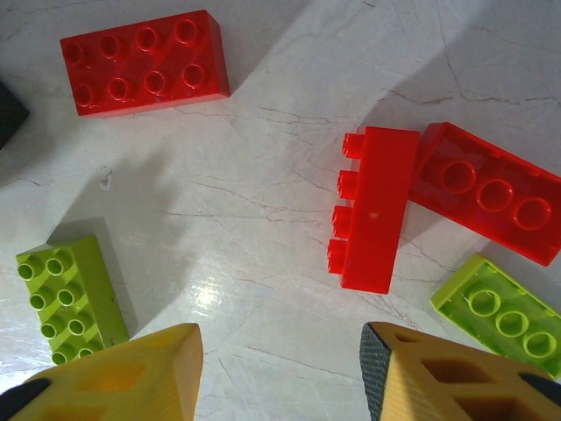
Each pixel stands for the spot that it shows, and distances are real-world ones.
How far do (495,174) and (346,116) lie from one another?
0.063 meters

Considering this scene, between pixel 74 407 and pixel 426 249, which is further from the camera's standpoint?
pixel 426 249

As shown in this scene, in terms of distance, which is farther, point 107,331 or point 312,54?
point 107,331

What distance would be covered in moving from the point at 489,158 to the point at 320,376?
5.27 inches

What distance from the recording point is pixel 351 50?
5.73 inches

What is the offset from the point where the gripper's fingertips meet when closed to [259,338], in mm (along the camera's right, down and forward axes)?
(-11, 32, 89)

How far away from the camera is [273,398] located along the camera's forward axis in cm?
19.0

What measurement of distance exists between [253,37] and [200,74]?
32 millimetres

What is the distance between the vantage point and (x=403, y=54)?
144 mm

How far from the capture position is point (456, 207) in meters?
0.134

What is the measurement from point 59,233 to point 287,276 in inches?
4.86

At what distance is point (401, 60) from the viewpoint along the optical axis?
0.473 feet

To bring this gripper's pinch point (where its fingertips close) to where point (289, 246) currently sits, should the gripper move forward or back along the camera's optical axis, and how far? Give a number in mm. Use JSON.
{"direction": "forward", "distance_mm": 76}

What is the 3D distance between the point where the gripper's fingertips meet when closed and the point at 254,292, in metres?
0.085

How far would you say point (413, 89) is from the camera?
0.146m

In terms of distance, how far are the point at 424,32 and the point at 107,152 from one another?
15.4 cm

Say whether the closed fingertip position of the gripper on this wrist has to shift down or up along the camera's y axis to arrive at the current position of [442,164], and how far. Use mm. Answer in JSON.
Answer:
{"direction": "up", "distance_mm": 53}

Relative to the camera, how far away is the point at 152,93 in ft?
0.452

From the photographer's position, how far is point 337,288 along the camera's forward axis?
0.560 feet

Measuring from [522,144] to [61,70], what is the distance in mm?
212

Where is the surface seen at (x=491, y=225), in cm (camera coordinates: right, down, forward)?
(8.5, 0.6, 13.4)

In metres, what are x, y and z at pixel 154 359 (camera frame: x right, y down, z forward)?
(-0.025, 0.030, 0.070)

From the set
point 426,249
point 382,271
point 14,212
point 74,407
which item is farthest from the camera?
point 14,212

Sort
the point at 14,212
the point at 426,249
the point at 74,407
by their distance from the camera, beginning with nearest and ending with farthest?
the point at 74,407, the point at 426,249, the point at 14,212

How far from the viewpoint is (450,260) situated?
16.1cm

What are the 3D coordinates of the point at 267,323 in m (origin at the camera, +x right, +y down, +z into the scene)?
(-0.004, 0.058, 0.180)

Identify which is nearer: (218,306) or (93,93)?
(93,93)
